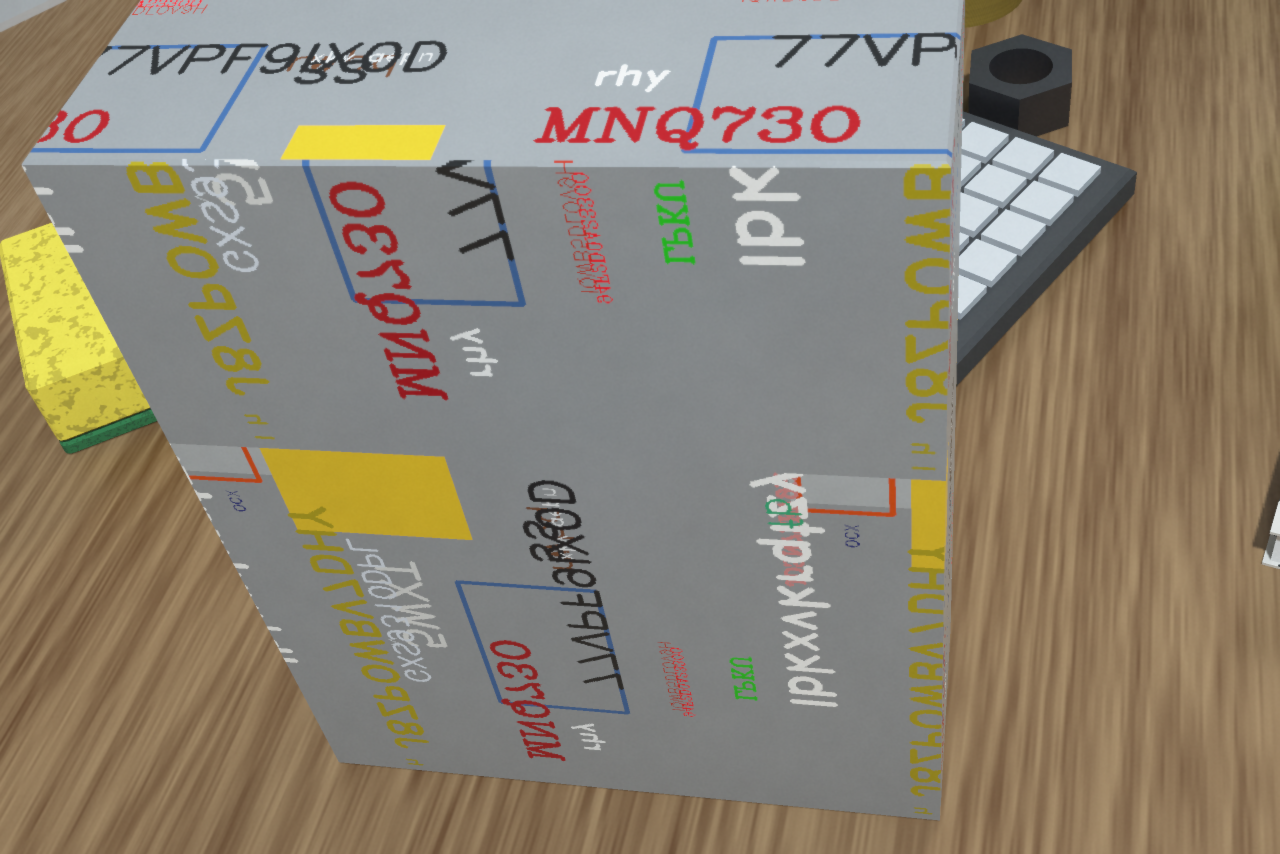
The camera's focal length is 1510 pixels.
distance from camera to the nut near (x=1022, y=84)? 58.1 cm
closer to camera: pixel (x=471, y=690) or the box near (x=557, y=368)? The box near (x=557, y=368)
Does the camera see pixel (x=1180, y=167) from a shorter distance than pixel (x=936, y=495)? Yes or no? No
